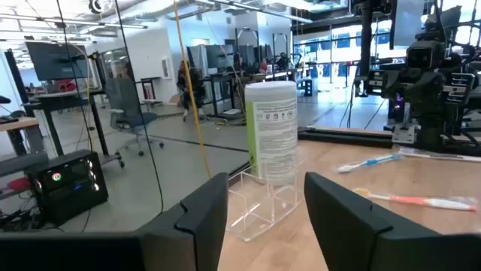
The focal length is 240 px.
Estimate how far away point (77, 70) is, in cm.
254.7
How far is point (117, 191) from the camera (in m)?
2.429
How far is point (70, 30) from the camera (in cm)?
485.7
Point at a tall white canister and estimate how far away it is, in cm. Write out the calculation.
Pixel: (272, 132)
Edges: (270, 82), (273, 183)
Size in the image = √((273 - 270)² + (183 - 82)²) = 101 px
True size ≈ 20.7 cm
Depth = focal length · true size / size in the image = 240 · 20.7 / 101 = 49.2 cm
